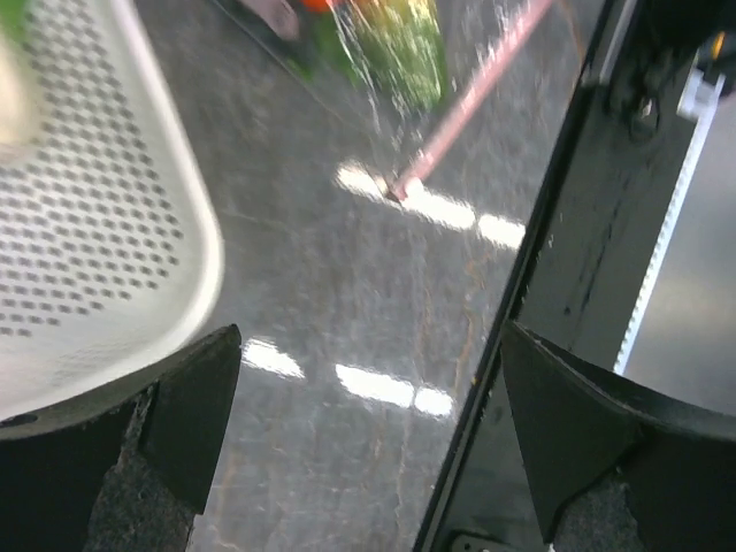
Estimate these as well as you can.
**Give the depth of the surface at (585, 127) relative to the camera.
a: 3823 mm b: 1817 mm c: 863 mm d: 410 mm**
d: 410 mm

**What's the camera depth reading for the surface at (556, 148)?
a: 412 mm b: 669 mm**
a: 412 mm

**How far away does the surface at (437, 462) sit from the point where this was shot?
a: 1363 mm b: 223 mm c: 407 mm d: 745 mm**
c: 407 mm

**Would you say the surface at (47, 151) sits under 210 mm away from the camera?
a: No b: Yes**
a: No

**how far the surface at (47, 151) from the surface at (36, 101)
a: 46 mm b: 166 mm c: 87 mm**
a: 46 mm

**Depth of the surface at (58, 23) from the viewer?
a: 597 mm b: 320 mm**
b: 320 mm

